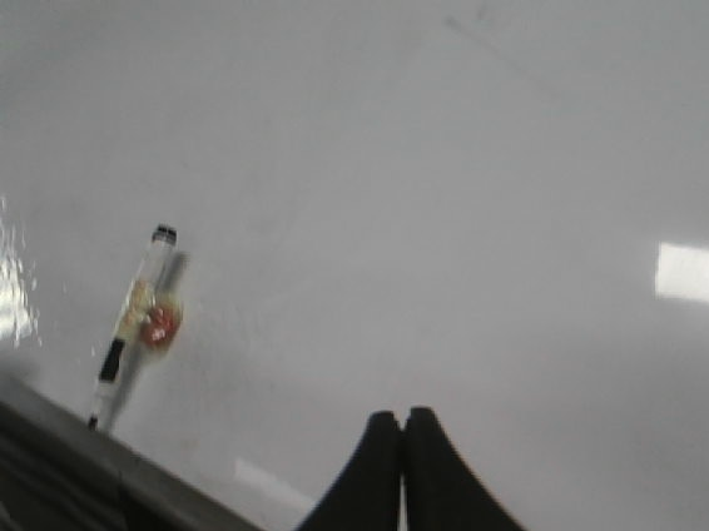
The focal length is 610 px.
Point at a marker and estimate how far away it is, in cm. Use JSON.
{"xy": [132, 323], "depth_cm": 40.0}
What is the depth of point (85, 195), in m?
0.519
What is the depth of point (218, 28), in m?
0.527
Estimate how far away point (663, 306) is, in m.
0.282
